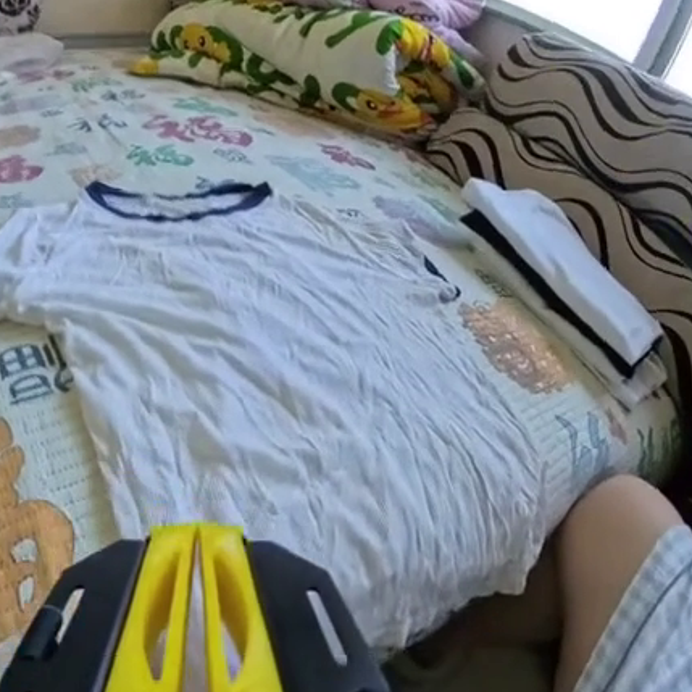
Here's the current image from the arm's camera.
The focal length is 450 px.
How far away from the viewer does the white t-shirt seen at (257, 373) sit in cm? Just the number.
43.0
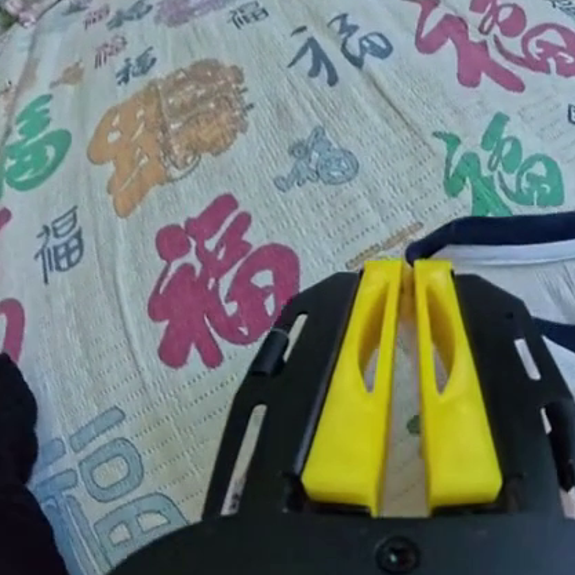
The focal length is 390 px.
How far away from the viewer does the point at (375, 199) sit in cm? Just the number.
32.2
